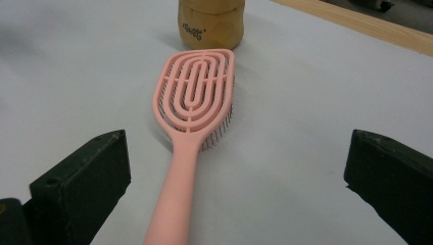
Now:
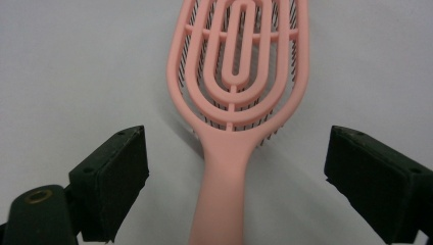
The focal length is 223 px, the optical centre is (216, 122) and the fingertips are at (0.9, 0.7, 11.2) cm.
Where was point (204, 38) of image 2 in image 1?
[175, 83]
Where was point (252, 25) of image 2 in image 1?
[203, 74]
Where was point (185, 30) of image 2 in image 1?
[164, 79]
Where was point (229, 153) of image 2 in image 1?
[186, 144]
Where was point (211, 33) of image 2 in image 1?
[179, 80]
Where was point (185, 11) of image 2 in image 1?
[164, 69]
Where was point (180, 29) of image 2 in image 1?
[161, 78]
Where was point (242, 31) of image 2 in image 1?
[197, 78]
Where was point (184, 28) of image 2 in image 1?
[163, 78]
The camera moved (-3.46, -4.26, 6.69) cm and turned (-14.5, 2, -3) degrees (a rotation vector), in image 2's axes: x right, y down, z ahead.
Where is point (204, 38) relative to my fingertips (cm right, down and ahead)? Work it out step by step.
Match in image 1: (175, 83)
Lens distortion: small
Without the rotation = (175, 83) rotated by (14.5, -2, 3) degrees = (167, 18)
Disparity in x = 167 - 204 = -37 px
Pixels from centre = 167 - 216 = -49 px
Depth = (focal length * move right - pixels from centre * move ahead) / disparity = (223 * (-3.46) - (-49) * 6.69) / (-37) = (-771.58 - (-327.81)) / (-37) = -443.77 / (-37) = 12.0 cm
Right of the camera = (x - centre x) * depth / focal length = (204 - 216) * 12.0 / 223 = -0.6 cm
Down from the camera = (y - centre y) * depth / focal length = (38 - 122) * 12.0 / 223 = -4.5 cm
From the fingertips = (right, down, depth) - fingertips = (-0.6, -4.5, 12.0) - (0.9, 0.7, 11.2) = (-1.5, -5.2, 0.8) cm
Would closing now pinch that exact spot? no
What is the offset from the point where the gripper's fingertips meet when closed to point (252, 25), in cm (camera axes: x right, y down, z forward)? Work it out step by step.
Match in image 1: (203, 74)
Lens distortion: small
Without the rotation = (203, 74) rotated by (14.5, -2, 3) degrees = (198, 9)
Disparity in x = 198 - 252 = -54 px
Pixels from centre = 198 - 216 = -18 px
Depth = (focal length * move right - pixels from centre * move ahead) / disparity = (223 * (-3.46) - (-18) * 6.69) / (-54) = (-771.58 - (-120.42)) / (-54) = -651.16 / (-54) = 12.1 cm
Right of the camera = (x - centre x) * depth / focal length = (252 - 216) * 12.1 / 223 = 2.0 cm
Down from the camera = (y - centre y) * depth / focal length = (25 - 122) * 12.1 / 223 = -5.3 cm
From the fingertips = (right, down, depth) - fingertips = (2.0, -5.3, 12.1) - (0.9, 0.7, 11.2) = (1.1, -6.0, 0.9) cm
Would closing now pinch that exact spot? no
